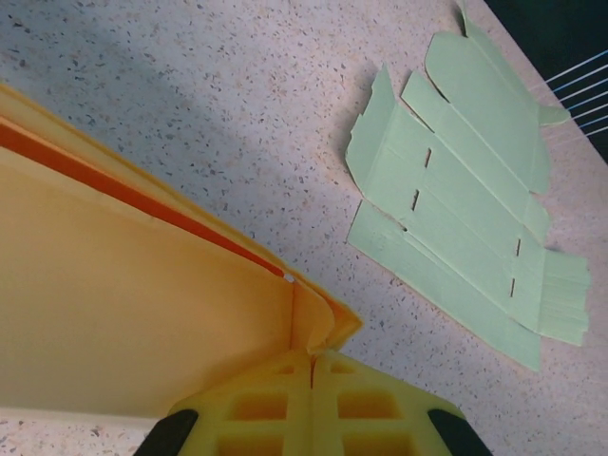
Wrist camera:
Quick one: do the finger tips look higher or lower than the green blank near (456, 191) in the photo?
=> Lower
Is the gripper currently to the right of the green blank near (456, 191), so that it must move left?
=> No
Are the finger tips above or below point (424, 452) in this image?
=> Above
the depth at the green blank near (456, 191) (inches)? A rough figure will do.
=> 13
